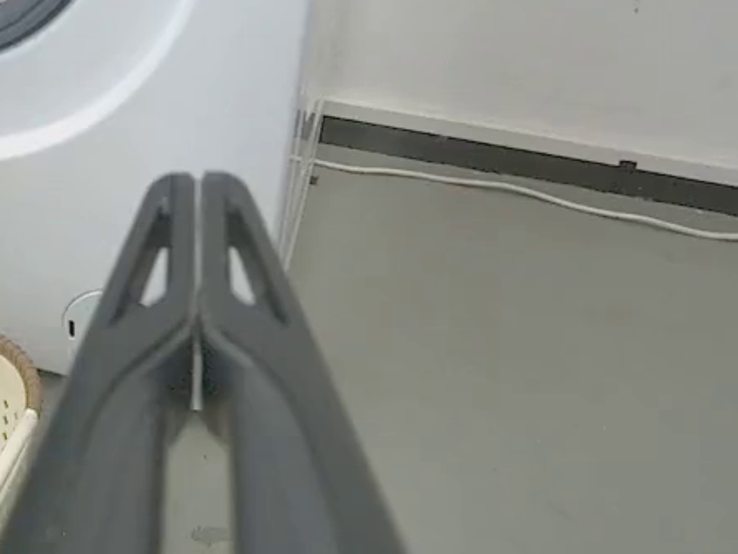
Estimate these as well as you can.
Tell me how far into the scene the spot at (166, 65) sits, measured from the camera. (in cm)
around 50.7 centimetres
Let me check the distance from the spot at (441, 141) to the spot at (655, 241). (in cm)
around 28.2 centimetres
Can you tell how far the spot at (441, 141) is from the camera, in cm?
around 113.3 centimetres
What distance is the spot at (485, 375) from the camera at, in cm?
around 86.8 centimetres
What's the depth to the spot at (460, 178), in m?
around 1.141 metres
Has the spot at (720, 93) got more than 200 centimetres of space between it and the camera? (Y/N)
N
